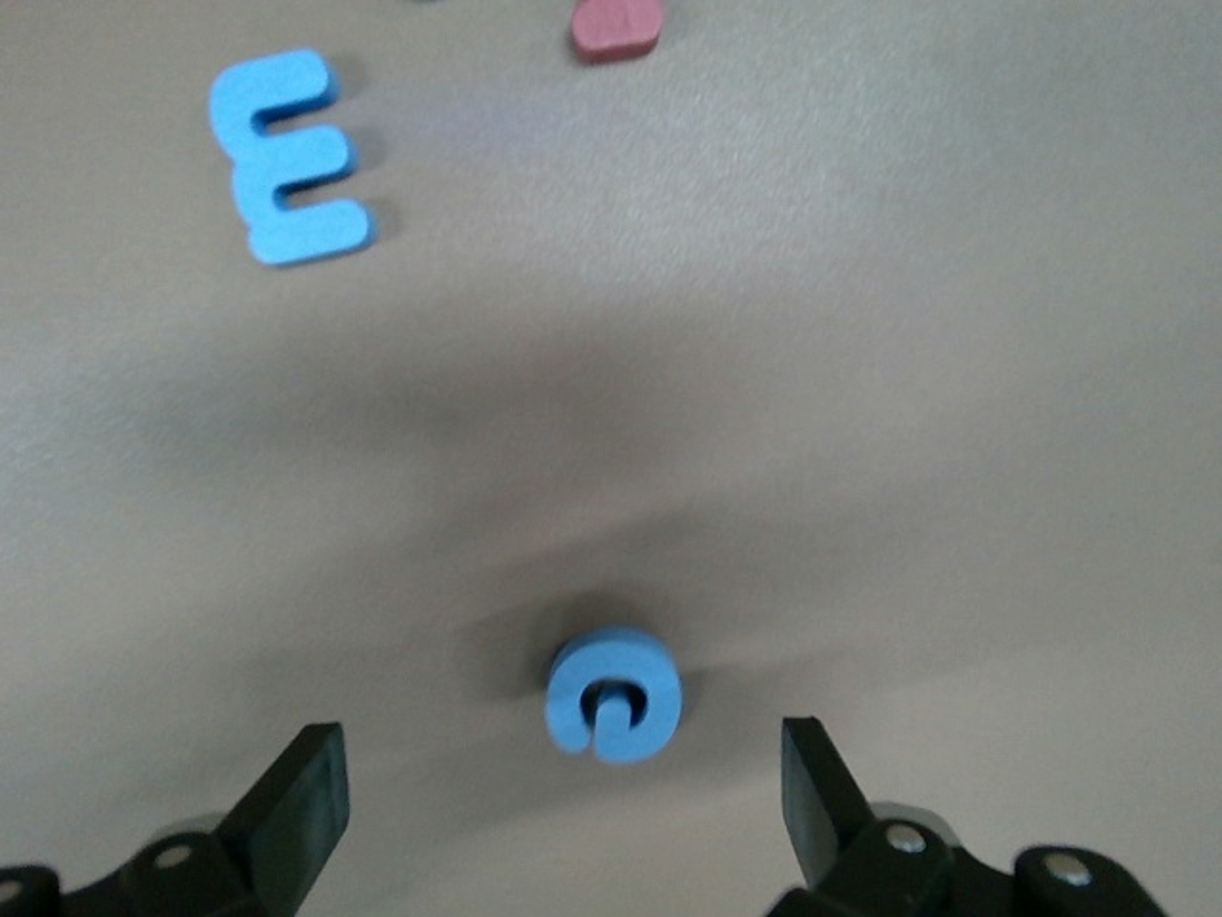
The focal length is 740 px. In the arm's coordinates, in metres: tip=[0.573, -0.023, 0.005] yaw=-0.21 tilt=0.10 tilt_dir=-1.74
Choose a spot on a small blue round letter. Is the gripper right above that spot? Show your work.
Small blue round letter: at (613, 698)
Going straight down, the gripper lands at: (568, 712)
Error right in the picture ≈ 0.011 m
Error up in the picture ≈ 0.002 m
Picture right, in the arm's axes = (cos(yaw), sin(yaw)) = (cos(-0.21), sin(-0.21)) = (0.978, -0.208)
Picture up, in the arm's axes = (-sin(yaw), cos(yaw)) = (0.208, 0.978)
Move = error right × picture right + error up × picture up = 0.011 × (0.978, -0.208) + 0.002 × (0.208, 0.978) = (0.011, 0.000) m
New position = tip + move = (0.573, -0.023) + (0.011, 0.000) = (0.584, -0.023) m
Distance to move = √(0.011² + 0.000²) = 0.011 m
Lined up (within 0.02 m)? 0.011 < 0.02, so yes
